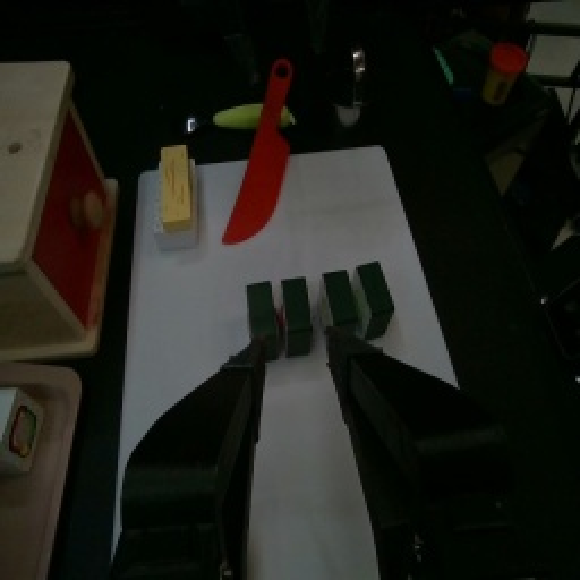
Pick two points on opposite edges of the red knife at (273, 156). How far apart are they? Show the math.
Actual span ≈ 3.8 cm
Edge pixels: (252, 150), (287, 160)
Apparent span = sqrt((287 - 252)^2 + (160 - 150)^2) = 36 px
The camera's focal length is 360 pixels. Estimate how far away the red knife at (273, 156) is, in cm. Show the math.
Distance from the camera = focal length * actual span / apparent span = 360 * 3.8 / 36 = 38.0 cm
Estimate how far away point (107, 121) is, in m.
0.403
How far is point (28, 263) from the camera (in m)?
0.225
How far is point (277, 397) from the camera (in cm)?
28.2
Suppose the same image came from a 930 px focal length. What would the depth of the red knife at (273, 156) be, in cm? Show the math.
Distance from the camera = focal length * actual span / apparent span = 930 * 3.8 / 36 = 98.2 cm
